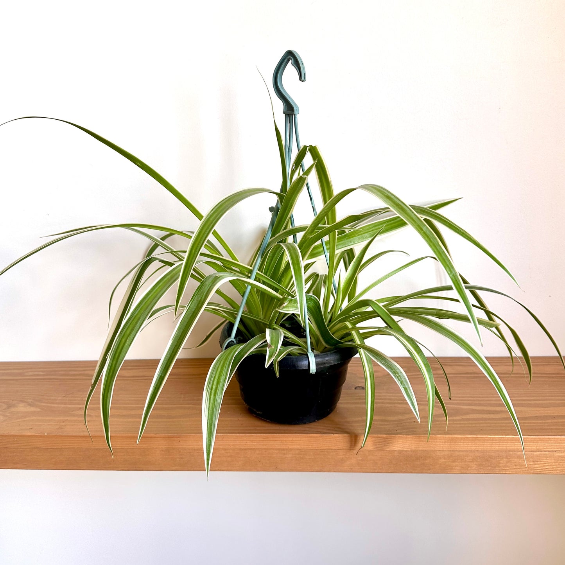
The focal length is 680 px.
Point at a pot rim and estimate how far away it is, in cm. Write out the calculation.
Location: (302, 359)
Edge pixels: (219, 341), (347, 362)
Apparent size = √((347 - 219)² + (362 - 341)²) = 130 px
Actual size ≈ 16.2 cm
Distance = focal length × actual size / apparent size = 680 × 16.2 / 130 = 84.7 cm
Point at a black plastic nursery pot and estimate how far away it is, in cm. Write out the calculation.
Location: (292, 384)
Edge pixels: (239, 384), (341, 384)
Apparent size = 341 - 239 = 102 px
Actual size ≈ 13.2 cm
Distance = focal length × actual size / apparent size = 680 × 13.2 / 102 = 88.0 cm
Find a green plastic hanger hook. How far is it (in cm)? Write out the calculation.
Location: (278, 79)
Edge pixels: (285, 113), (290, 49)
Apparent size = √((290 - 285)² + (113 - 49)²) = 64 px
Actual size ≈ 8.4 cm
Distance = focal length × actual size / apparent size = 680 × 8.4 / 64 = 89.2 cm
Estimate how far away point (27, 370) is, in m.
1.104
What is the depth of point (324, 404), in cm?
89.0
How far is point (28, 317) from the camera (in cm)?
113.0
